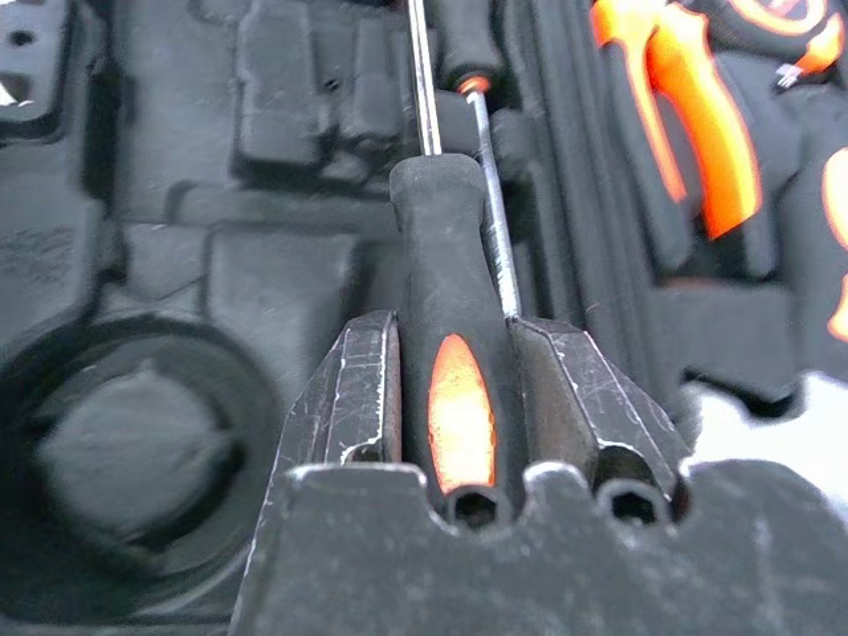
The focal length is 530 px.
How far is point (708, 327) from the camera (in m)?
0.144
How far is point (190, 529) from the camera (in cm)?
10.2
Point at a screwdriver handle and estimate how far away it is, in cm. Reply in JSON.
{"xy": [437, 191], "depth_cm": 12.3}
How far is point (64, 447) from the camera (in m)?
0.102
